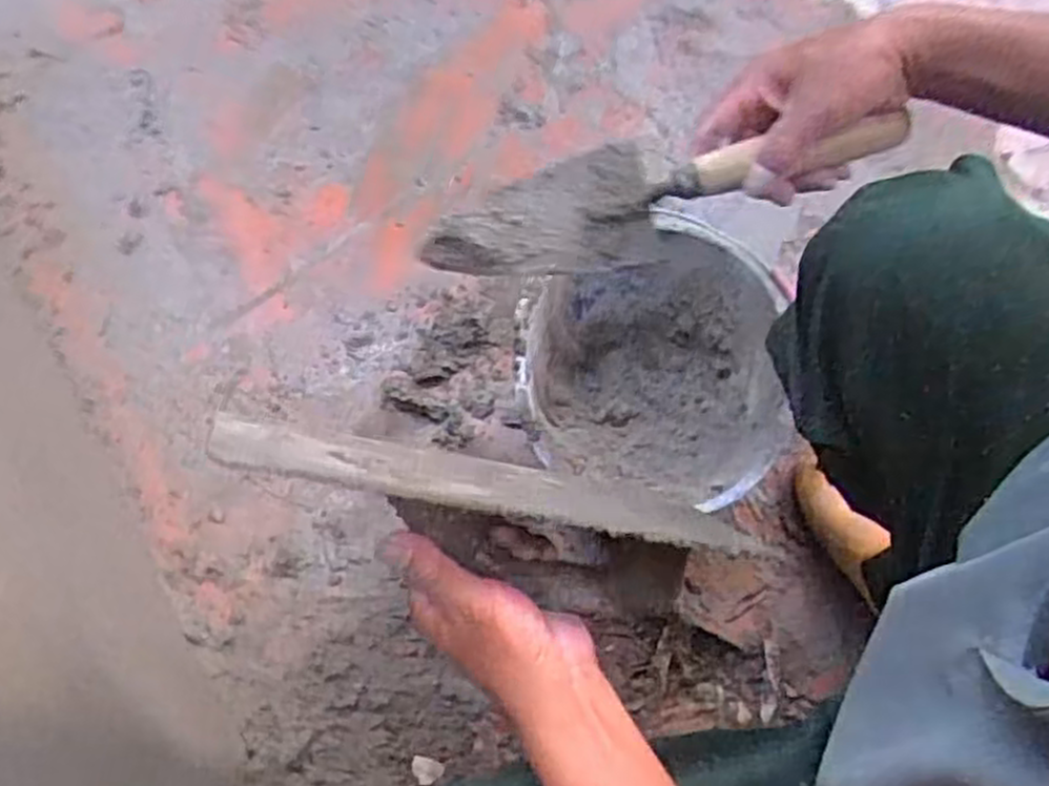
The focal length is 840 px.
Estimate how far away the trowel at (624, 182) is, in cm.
56.3
